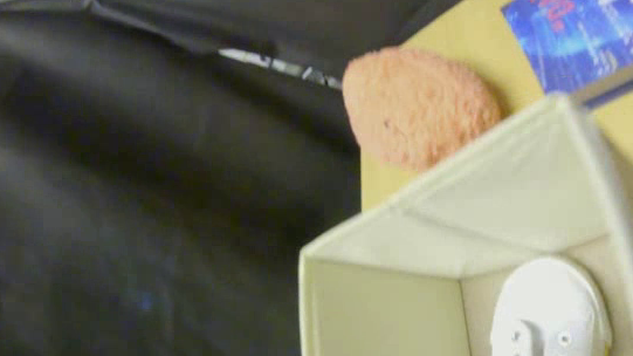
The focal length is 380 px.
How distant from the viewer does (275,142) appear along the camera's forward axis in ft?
2.083

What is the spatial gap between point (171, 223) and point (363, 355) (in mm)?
375

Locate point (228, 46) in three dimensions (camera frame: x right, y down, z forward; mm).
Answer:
(-172, -276, 655)

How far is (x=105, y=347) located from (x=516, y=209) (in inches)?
19.12

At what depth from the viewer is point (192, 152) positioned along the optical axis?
0.571 m

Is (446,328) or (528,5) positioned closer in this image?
(446,328)

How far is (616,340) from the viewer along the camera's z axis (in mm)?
161

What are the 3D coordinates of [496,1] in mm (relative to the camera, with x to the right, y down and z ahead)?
(204, -276, 413)

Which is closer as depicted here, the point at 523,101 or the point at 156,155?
the point at 523,101

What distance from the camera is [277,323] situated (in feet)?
1.691

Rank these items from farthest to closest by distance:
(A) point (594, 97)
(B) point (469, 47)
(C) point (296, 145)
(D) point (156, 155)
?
1. (C) point (296, 145)
2. (D) point (156, 155)
3. (B) point (469, 47)
4. (A) point (594, 97)

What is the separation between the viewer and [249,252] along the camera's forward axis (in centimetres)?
54.6

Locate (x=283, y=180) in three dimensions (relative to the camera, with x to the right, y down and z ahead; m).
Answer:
(-0.054, 0.004, 0.626)

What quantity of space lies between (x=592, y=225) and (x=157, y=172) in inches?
20.88

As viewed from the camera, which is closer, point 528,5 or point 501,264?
point 501,264

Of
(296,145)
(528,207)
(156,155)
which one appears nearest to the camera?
(528,207)

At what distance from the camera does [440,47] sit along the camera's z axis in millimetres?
484

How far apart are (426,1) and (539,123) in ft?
1.853

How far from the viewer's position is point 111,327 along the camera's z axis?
16.05 inches

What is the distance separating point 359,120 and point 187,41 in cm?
43.6

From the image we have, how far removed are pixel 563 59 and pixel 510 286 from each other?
21.3cm

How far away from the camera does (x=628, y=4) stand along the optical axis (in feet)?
0.668

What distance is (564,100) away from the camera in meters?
0.101
